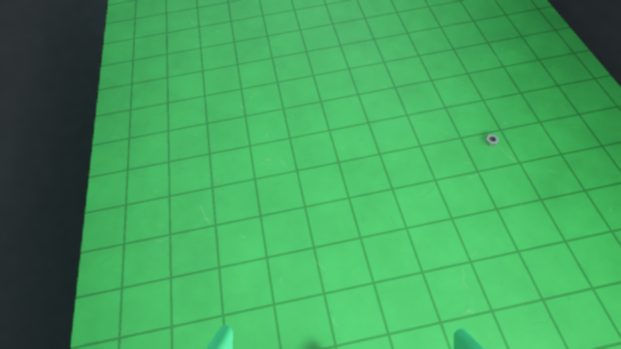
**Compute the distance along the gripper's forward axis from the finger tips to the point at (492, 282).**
0.297 m.

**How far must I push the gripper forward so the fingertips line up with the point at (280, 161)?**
0.393 m.

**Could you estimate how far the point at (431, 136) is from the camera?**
0.542 m.

